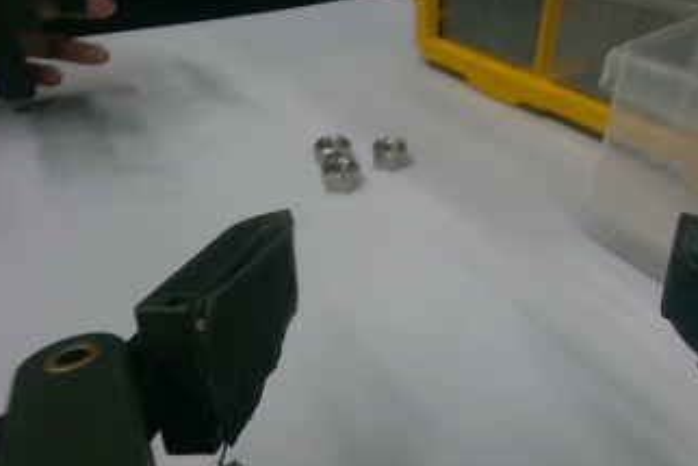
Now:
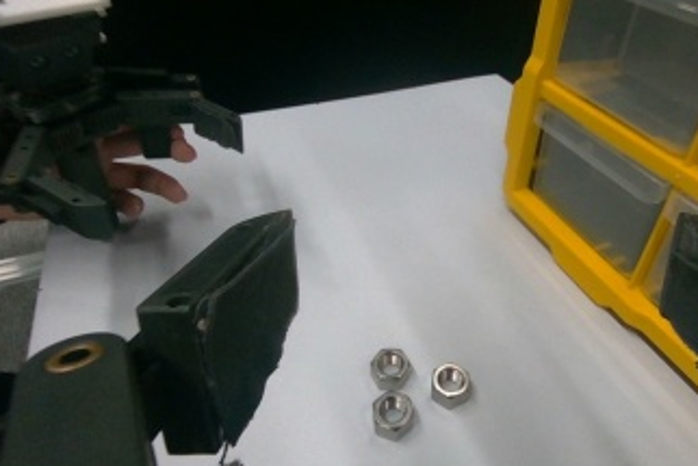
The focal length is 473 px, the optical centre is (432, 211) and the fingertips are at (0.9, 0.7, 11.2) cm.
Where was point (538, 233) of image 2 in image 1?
[453, 68]
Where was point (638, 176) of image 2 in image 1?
out of view
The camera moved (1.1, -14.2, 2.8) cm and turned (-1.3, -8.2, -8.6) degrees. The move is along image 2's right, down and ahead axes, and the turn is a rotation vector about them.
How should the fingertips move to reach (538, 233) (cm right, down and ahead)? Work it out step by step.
Match in image 1: (453, 68)
Lens distortion: small
Without the rotation = (453, 68) rotated by (1.3, 8.2, 8.6) degrees = (545, 63)
Shift in y = 63 − 233 = -170 px
Pixels from centre = 63 − 211 = -148 px
Depth = (focal length × move down − pixels from centre × move ahead) ÷ shift = (473 × (-14.2) − (-148) × 2.8) ÷ (-170) = (-6716.6 − (-414.4)) ÷ (-170) = -6302.2 ÷ (-170) = 37.1 cm
Right of the camera = (x − centre x) × depth ÷ focal length = (538 − 432) × 37.1 ÷ 473 = 8.3 cm
Down from the camera = (y − centre y) × depth ÷ focal length = (233 − 211) × 37.1 ÷ 473 = 1.7 cm
From the fingertips = (right, down, depth) − fingertips = (8.3, 1.7, 37.1) − (0.9, 0.7, 11.2) = (7.4, 1.0, 25.9) cm
Is that point where the fingertips would close? no
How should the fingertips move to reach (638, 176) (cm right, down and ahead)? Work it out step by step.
Match in image 1: out of view, so can't triangulate
Estimated depth ≈ 27.4 cm
Right of the camera = (x − centre x) × depth ÷ focal length = (638 − 432) × 27.4 ÷ 473 = 11.9 cm
Down from the camera = (y − centre y) × depth ÷ focal length = (176 − 211) × 27.4 ÷ 473 = -2.0 cm
From the fingertips = (right, down, depth) − fingertips = (11.9, -2.0, 27.4) − (0.9, 0.7, 11.2) = (11.0, -2.7, 16.2) cm
Is that point where the fingertips would close? no
